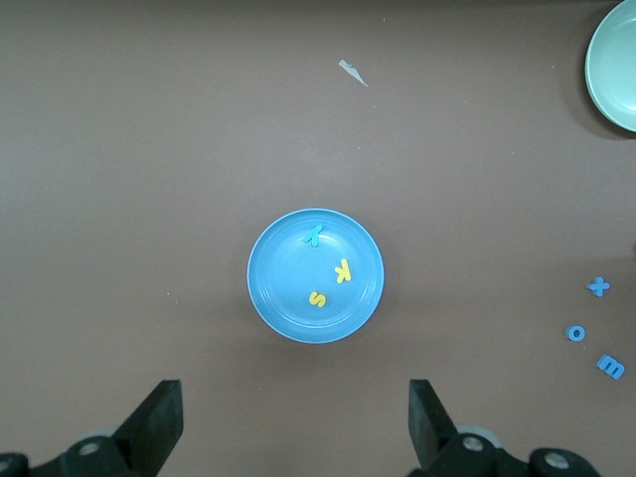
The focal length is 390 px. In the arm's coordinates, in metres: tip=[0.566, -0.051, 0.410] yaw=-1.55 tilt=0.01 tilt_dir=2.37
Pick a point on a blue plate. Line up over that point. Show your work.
Blue plate: pixel (314, 265)
Where the gripper would land: (316, 258)
Gap right in the image ~ -0.003 m
Gap up in the image ~ -0.011 m
Image right, in the arm's axes = (cos(yaw), sin(yaw)) = (cos(-1.55), sin(-1.55)) = (0.021, -1.000)
Image up, in the arm's axes = (-sin(yaw), cos(yaw)) = (1.000, 0.021)
Move = gap right * image right + gap up * image up = -0.003 * (0.021, -1.000) + (-0.011) * (1.000, 0.021) = (-0.011, 0.003) m
New position = tip + move = (0.566, -0.051) + (-0.011, 0.003) = (0.555, -0.048) m
Length of the move = sqrt((-0.011)**2 + 0.003**2) = 0.011 m
Lined up to begin with (within 0.02 m)? 0.011 < 0.02, so yes
